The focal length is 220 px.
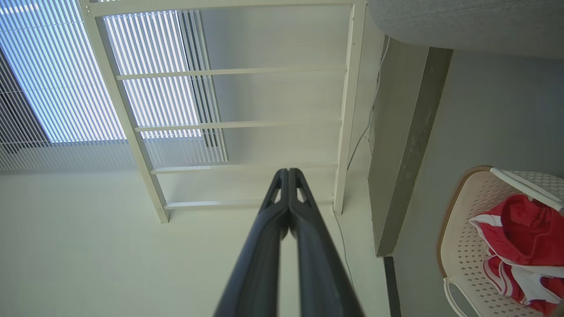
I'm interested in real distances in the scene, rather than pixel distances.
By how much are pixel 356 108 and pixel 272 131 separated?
0.43 metres

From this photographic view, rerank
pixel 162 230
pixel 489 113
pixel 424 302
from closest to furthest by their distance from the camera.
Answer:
1. pixel 489 113
2. pixel 424 302
3. pixel 162 230

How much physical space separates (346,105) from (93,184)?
137.0cm

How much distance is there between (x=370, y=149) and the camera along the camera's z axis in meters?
1.12

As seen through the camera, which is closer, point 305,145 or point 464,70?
point 464,70

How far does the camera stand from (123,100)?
79.8cm

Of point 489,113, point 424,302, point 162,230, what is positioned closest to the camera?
point 489,113

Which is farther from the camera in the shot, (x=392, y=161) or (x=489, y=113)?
(x=392, y=161)

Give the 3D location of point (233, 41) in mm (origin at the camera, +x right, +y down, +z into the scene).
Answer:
(-203, -485, 901)

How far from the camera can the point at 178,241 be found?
1.05 meters

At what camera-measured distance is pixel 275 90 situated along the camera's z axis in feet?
3.37

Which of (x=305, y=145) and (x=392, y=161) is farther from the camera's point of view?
(x=305, y=145)

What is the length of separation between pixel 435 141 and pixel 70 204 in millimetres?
1722

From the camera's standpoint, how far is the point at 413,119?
2.272 feet

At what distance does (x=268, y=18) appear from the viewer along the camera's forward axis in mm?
878

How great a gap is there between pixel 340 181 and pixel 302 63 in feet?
1.83

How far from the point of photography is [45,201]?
1122 mm

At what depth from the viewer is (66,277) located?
0.99 metres

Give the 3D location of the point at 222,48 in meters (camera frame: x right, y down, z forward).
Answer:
(-0.252, -0.458, 0.902)

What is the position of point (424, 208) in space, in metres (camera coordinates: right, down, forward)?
(0.507, 0.183, 0.759)

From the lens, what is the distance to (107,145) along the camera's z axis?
1146mm

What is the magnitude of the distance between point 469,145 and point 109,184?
5.141 feet

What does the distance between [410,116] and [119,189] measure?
1.41 meters
